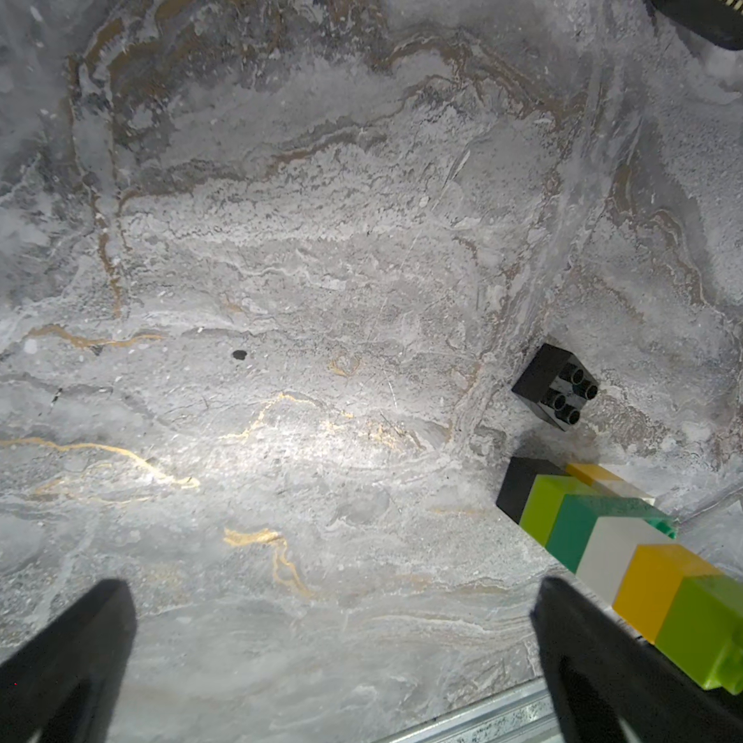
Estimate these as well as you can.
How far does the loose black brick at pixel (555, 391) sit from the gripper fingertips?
Approximately 18.1 cm.
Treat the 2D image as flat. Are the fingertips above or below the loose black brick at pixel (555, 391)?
Below.
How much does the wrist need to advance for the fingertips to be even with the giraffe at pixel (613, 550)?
Approximately 7.8 cm.
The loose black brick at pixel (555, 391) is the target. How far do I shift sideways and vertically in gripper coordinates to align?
Right 11.8 cm; down 2.7 cm.
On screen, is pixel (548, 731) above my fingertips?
No.
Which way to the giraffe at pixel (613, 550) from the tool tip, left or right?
Right.
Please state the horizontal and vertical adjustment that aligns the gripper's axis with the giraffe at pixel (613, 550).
Right 13.0 cm; down 7.4 cm.
